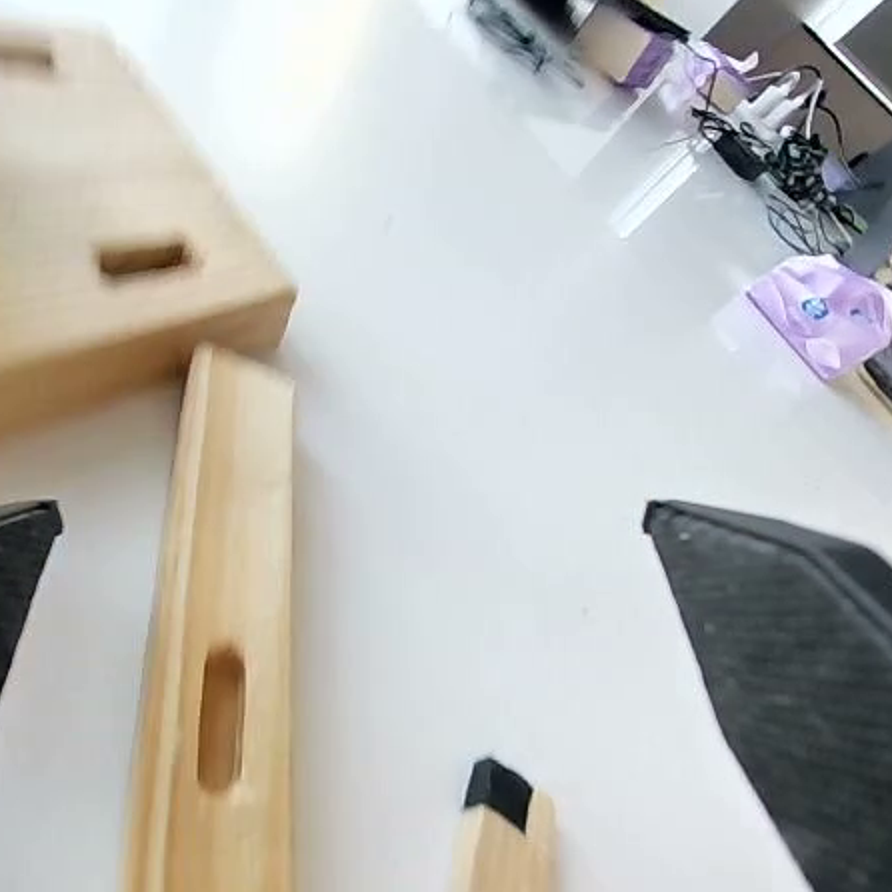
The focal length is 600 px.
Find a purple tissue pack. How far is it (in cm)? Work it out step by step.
Location: (835, 315)
Edge pixels: (789, 258), (876, 352)
Size in the image = sqrt((876 - 789)**2 + (352 - 258)**2) = 128 px
True size ~ 12.0 cm
Distance = focal length * true size / size in the image = 600 * 12.0 / 128 = 56.2 cm
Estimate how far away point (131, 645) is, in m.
0.15
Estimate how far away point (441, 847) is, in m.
0.17
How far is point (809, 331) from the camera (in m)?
0.57
